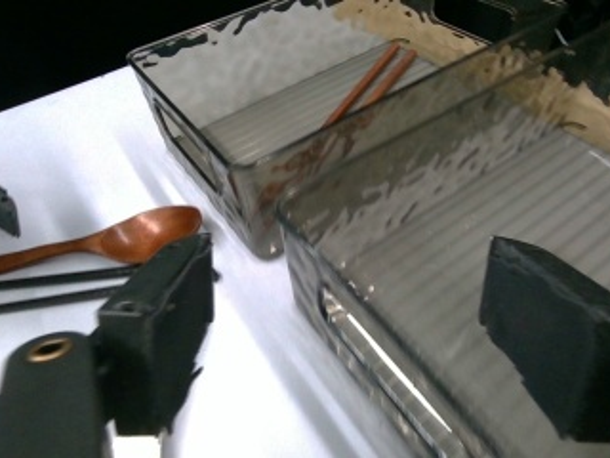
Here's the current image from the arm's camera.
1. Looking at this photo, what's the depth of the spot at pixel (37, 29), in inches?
approx. 16.6in
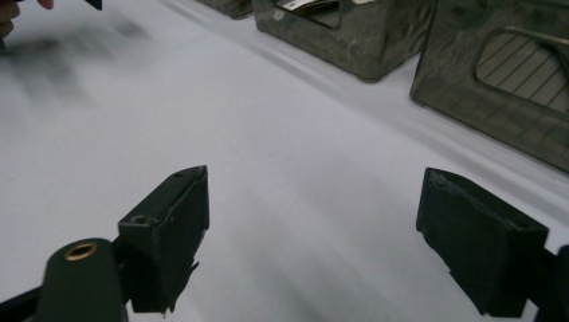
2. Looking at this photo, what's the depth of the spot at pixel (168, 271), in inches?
approx. 2.7in
